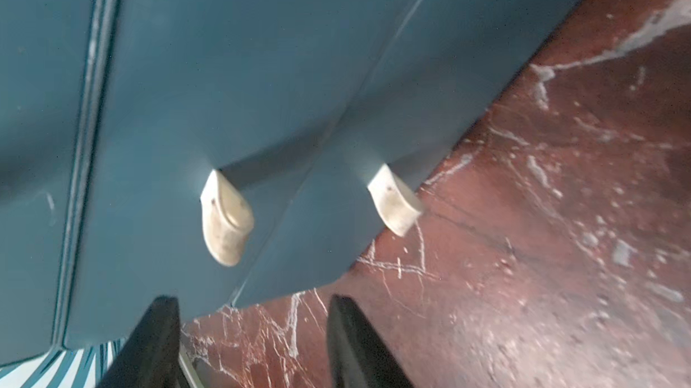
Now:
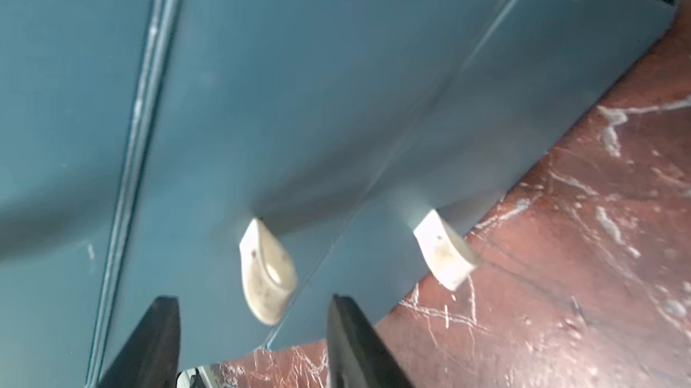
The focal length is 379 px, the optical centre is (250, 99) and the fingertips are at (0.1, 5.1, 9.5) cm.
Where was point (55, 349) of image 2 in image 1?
[22, 306]
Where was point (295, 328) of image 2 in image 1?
[260, 284]
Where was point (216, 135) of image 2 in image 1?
[177, 81]
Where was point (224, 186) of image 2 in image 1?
[184, 138]
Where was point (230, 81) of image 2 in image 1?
[189, 25]
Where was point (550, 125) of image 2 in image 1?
[488, 83]
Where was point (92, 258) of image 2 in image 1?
[51, 209]
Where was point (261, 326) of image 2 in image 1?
[221, 270]
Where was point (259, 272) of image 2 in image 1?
[218, 218]
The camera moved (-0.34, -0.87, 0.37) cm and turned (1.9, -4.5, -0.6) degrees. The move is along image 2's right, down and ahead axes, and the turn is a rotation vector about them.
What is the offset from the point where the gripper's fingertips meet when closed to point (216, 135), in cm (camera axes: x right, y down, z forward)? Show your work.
In image 1: (177, 81)
Lens distortion: small, but non-square pixels can throw off triangulation
Depth ≈ 8.5 cm
Right of the camera = (x - centre x) × depth / focal length = (216 - 250) × 8.5 / 379 = -0.8 cm
Down from the camera = (y - centre y) × depth / focal length = (135 - 99) × 8.5 / 379 = 0.8 cm
From the fingertips = (right, down, depth) - fingertips = (-0.8, 0.8, 8.5) - (0.1, 5.1, 9.5) = (-0.9, -4.3, -1.0) cm
Between the fingers? no
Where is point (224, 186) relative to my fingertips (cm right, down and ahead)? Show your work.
In image 1: (184, 138)
Lens distortion: small
Without the rotation = (184, 138) rotated by (-1.9, 4.5, 0.6) degrees = (214, 150)
Disparity in y = 150 - 186 = -36 px
Pixels from centre = 150 - 99 = 51 px
Depth = (focal length × move down - pixels from centre × move ahead) / disparity = (379 × (-0.87) - 51 × 0.37) / (-36) = (-329.73 - 18.87) / (-36) = -348.6 / (-36) = 9.7 cm
Right of the camera = (x - centre x) × depth / focal length = (224 - 250) × 9.7 / 379 = -0.7 cm
Down from the camera = (y - centre y) × depth / focal length = (186 - 99) × 9.7 / 379 = 2.2 cm
From the fingertips = (right, down, depth) - fingertips = (-0.7, 2.2, 9.7) - (0.1, 5.1, 9.5) = (-0.8, -2.9, 0.2) cm
Between the fingers? no
